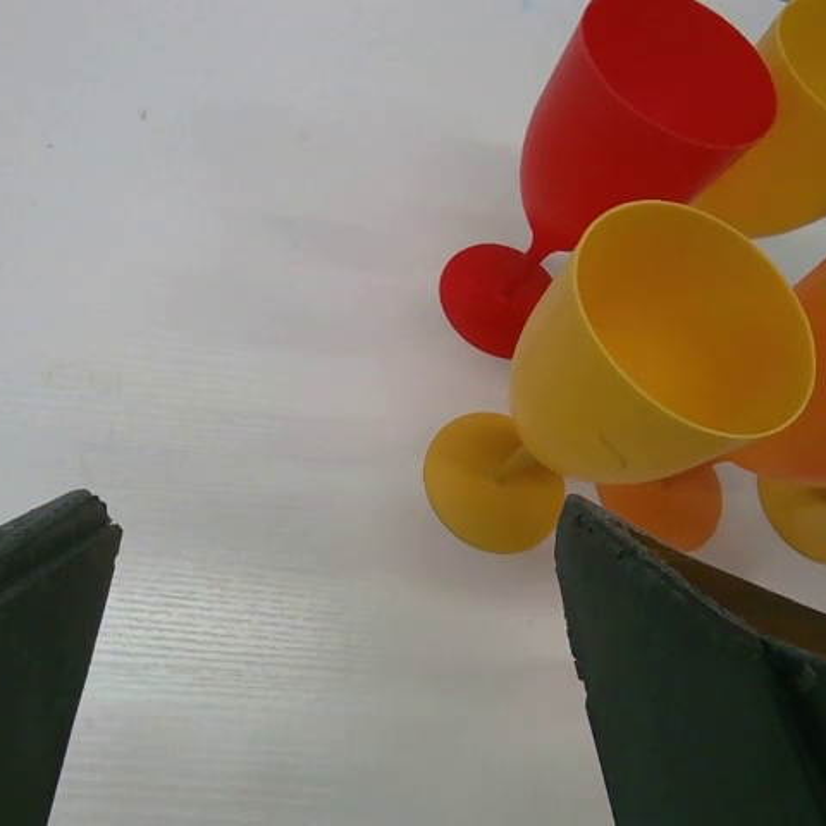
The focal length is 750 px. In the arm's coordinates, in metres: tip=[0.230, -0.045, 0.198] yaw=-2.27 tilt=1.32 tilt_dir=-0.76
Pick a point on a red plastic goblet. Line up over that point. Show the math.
Red plastic goblet: at (630, 129)
Going straight down, the gripper lands at: (253, 642)
Gap right in the picture ≈ 0.110 m
Gap up in the picture ≈ 0.157 m
Picture right, in the arm's axes = (cos(yaw), sin(yaw)) = (cos(-2.27), sin(-2.27)) = (-0.644, -0.765)
Picture up, in the arm's axes = (-sin(yaw), cos(yaw)) = (0.765, -0.644)
Move = gap right × picture right + gap up × picture up = 0.110 × (-0.644, -0.765) + 0.157 × (0.765, -0.644) = (0.049, -0.185) m
New position = tip + move = (0.230, -0.045) + (0.049, -0.185) = (0.279, -0.230) m
Distance to move = √(0.049² + (-0.185)²) = 0.191 m
Lined up already (within 0.02 m)? 0.191 ≥ 0.02, so no
